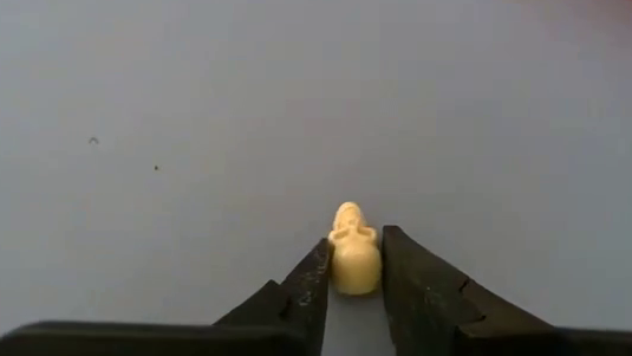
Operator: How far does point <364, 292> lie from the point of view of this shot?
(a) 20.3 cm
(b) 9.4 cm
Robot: b
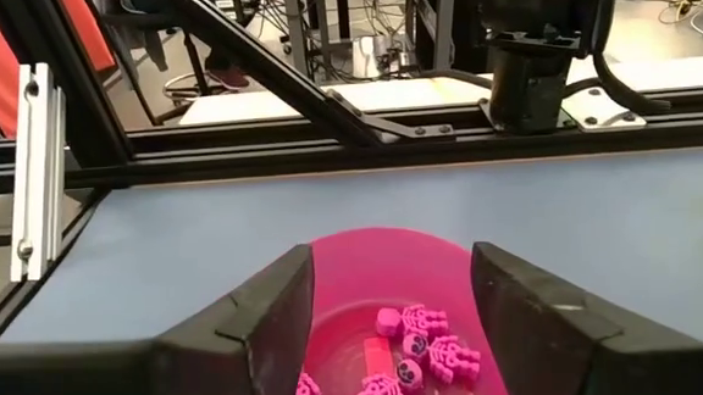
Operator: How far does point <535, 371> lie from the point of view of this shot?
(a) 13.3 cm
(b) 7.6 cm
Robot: b
